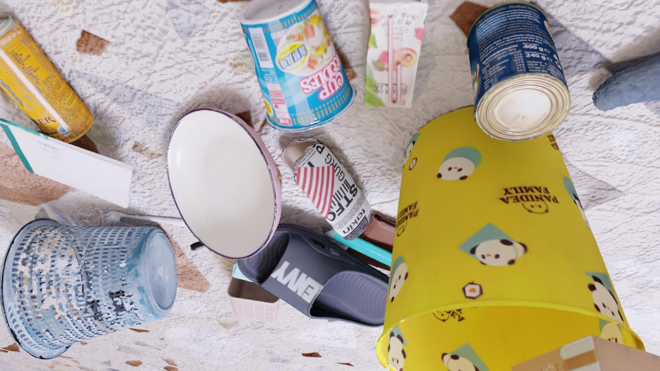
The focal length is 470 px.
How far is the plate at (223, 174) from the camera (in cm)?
59.1
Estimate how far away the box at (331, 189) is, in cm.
62.9
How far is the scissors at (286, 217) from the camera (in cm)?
71.0
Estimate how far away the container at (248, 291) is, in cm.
84.5
